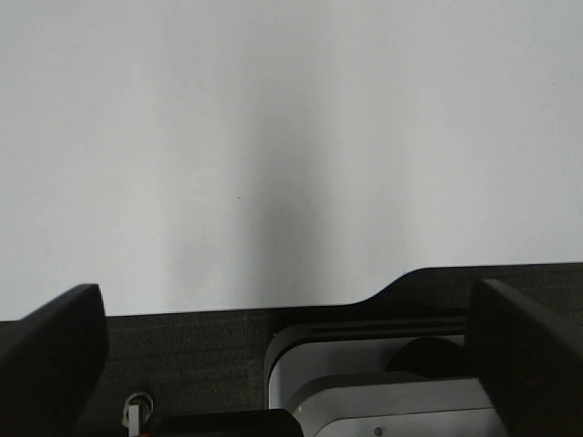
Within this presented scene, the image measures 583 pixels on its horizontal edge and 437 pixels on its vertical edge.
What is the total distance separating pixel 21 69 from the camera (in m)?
0.31

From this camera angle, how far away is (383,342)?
0.64 metres

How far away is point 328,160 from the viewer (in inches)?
12.93

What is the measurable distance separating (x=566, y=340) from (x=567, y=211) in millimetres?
303

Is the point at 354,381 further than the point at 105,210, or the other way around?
the point at 354,381

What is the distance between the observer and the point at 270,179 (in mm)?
323

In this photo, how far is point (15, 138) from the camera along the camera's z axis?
0.31 m

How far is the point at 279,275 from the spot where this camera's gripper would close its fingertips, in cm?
20.0

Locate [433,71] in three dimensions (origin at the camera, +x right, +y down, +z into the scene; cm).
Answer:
(10.8, -9.6, 34.0)

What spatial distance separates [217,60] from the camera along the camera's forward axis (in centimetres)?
32.4

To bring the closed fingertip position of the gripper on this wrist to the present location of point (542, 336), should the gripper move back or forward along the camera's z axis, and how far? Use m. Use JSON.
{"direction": "back", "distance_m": 0.030}

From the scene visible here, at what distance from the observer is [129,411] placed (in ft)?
2.57

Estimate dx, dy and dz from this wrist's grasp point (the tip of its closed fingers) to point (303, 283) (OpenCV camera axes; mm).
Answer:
(10, 29, 201)

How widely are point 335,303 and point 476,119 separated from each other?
0.17 metres

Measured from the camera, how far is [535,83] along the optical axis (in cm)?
34.7

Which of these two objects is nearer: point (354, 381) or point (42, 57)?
point (42, 57)

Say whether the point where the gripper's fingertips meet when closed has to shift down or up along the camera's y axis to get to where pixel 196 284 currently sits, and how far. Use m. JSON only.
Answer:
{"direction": "down", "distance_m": 0.028}

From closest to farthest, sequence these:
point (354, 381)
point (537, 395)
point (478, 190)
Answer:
point (537, 395), point (478, 190), point (354, 381)

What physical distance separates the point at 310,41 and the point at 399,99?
0.08 m

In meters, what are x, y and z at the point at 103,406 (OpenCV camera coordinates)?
(-0.332, 0.370, 0.808)

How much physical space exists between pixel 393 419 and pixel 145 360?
0.48 metres

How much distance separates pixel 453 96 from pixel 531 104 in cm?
6.2

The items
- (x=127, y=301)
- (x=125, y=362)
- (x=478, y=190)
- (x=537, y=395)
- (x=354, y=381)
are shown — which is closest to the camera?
(x=537, y=395)

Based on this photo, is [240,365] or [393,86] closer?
[393,86]

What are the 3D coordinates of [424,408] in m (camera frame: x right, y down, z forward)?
(0.152, 0.237, 0.512)

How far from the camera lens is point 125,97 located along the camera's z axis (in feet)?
1.04

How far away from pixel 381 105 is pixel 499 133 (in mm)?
93
